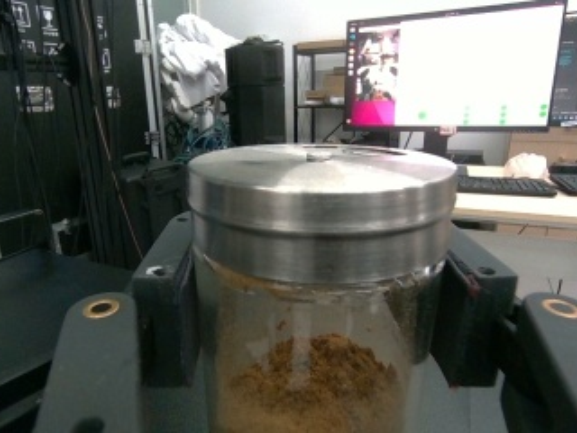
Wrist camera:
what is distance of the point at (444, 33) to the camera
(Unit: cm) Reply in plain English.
Somewhere near 119.6 cm.
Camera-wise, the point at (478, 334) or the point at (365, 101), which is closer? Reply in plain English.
That's the point at (478, 334).
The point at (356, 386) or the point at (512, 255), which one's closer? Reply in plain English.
The nearer one is the point at (356, 386).
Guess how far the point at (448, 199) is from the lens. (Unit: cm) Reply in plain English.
Close to 6.8 cm.
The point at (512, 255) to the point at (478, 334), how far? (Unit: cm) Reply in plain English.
They're about 150.6 cm apart.
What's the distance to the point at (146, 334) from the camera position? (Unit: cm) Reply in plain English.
It's roughly 7.1 cm from the lens.
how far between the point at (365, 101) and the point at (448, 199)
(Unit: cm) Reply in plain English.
They're about 134.4 cm apart.
